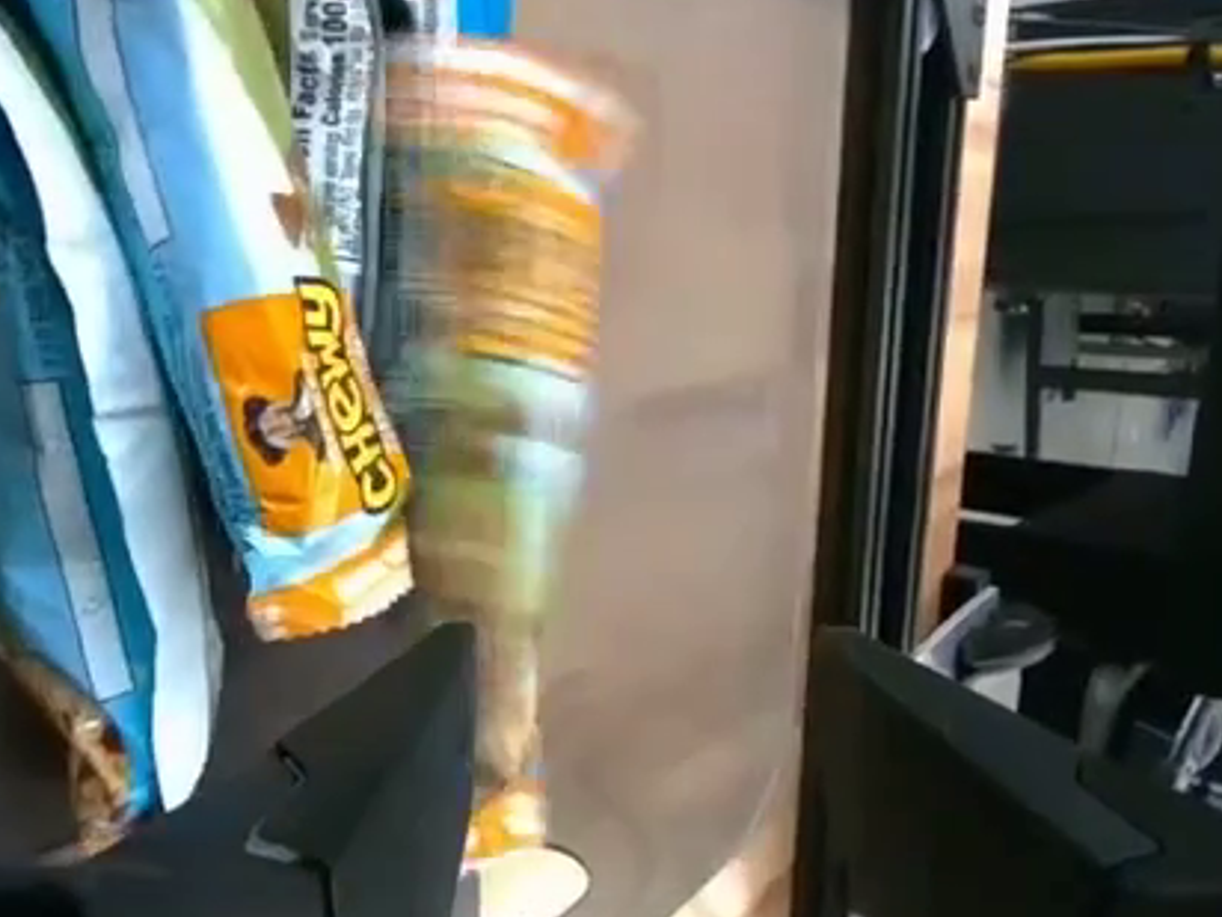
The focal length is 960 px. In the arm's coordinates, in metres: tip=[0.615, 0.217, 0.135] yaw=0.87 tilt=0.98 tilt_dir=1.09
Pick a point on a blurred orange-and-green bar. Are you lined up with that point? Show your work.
Blurred orange-and-green bar: at (490, 283)
Spot straight below the gripper: (370, 605)
Error right in the image ≈ 0.028 m
Error up in the image ≈ 0.046 m
Image right, in the arm's axes = (cos(yaw), sin(yaw)) = (cos(0.87), sin(0.87)) = (0.645, 0.764)
Image up, in the arm's axes = (-sin(yaw), cos(yaw)) = (-0.764, 0.645)
Move = error right · image right + error up · image up = 0.028 · (0.645, 0.764) + 0.046 · (-0.764, 0.645) = (-0.017, 0.051) m
New position = tip + move = (0.615, 0.217) + (-0.017, 0.051) = (0.598, 0.268) m
Distance to move = √((-0.017)² + 0.051²) = 0.054 m
Lined up (within 0.02 m)? 0.054 ≥ 0.02, so no
